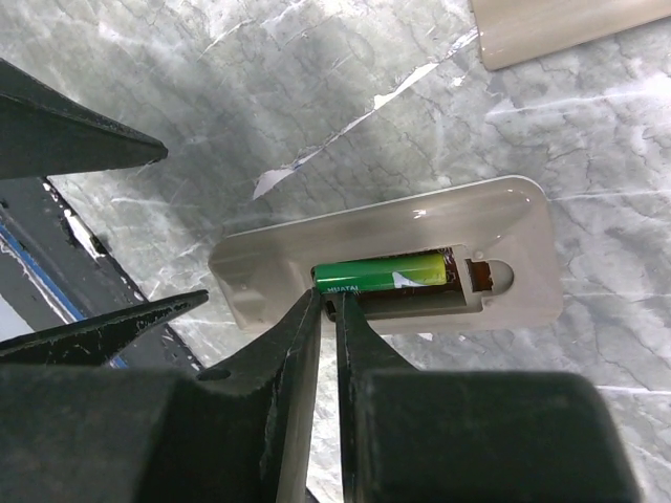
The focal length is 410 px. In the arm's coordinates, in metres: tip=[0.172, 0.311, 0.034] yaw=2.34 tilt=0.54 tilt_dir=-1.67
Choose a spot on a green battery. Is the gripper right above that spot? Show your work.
Green battery: pixel (373, 275)
Going straight down, the gripper lands at: (328, 300)
Error right in the image ≈ 0.016 m
Error up in the image ≈ 0.014 m
Image right, in the arm's axes = (cos(yaw), sin(yaw)) = (cos(2.34), sin(2.34)) = (-0.696, 0.718)
Image up, in the arm's axes = (-sin(yaw), cos(yaw)) = (-0.718, -0.696)
Move = error right · image right + error up · image up = 0.016 · (-0.696, 0.718) + 0.014 · (-0.718, -0.696) = (-0.021, 0.002) m
Target = tip + move = (0.172, 0.311) + (-0.021, 0.002) = (0.151, 0.313) m
Length of the move = √((-0.021)² + 0.002²) = 0.021 m
Lined up (within 0.02 m)? 0.021 ≥ 0.02, so no
